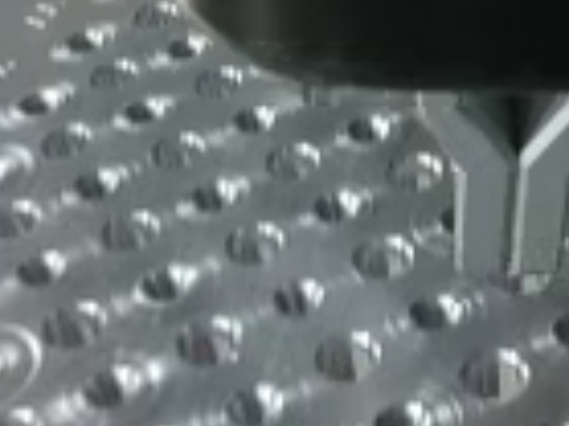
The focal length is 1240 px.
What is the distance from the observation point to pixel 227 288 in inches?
7.10

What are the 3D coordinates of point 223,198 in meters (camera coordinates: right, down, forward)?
(-0.010, -0.002, 0.199)

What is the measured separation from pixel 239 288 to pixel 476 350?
1.46 inches

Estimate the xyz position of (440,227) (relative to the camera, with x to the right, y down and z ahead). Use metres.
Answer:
(0.023, 0.002, 0.182)

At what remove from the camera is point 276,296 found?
177 millimetres

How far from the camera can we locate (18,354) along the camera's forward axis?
0.580 ft

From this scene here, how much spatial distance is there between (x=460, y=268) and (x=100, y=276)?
55 mm

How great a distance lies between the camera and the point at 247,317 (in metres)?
0.175

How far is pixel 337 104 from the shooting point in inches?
8.28

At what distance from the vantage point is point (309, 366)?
0.545ft

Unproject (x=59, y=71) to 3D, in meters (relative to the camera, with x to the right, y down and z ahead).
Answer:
(-0.041, -0.026, 0.231)

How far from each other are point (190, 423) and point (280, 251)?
0.108 feet

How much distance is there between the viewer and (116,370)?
17.2cm

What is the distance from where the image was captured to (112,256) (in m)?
0.190

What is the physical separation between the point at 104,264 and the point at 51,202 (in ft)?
0.063

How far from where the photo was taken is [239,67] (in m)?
0.224
